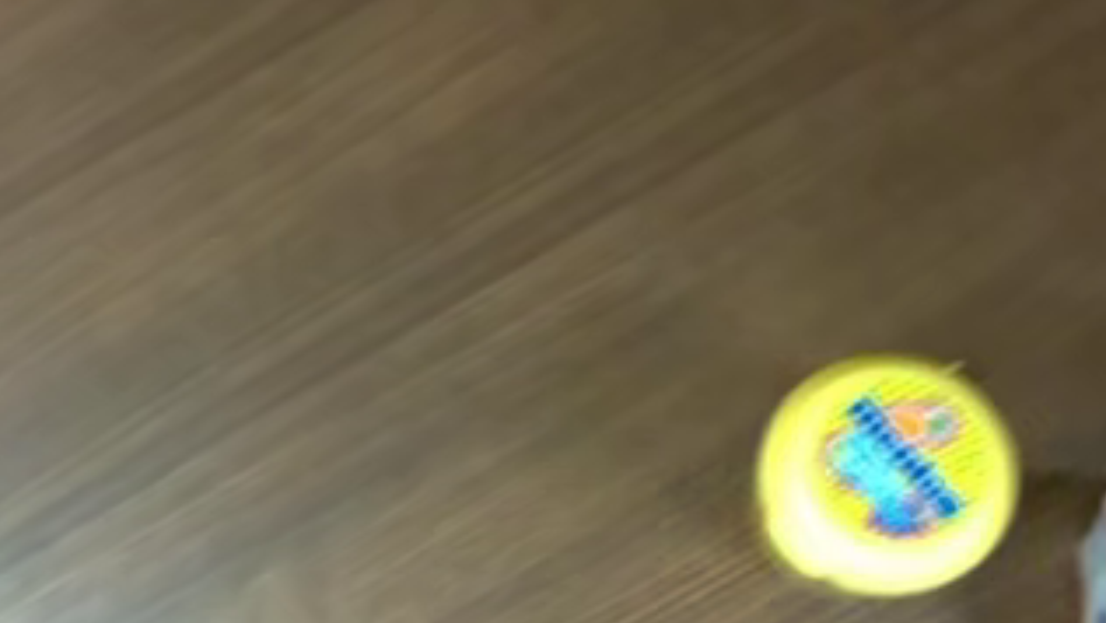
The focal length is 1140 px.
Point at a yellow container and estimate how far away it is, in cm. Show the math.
Location: (890, 449)
Edge pixels: (887, 358), (887, 593)
Apparent size = 593 - 358 = 235 px
Real size ≈ 6.2 cm
Depth = focal length · real size / apparent size = 1140 · 6.2 / 235 = 30.1 cm
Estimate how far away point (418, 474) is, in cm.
38.7
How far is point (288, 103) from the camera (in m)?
0.42
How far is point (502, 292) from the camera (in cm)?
39.0
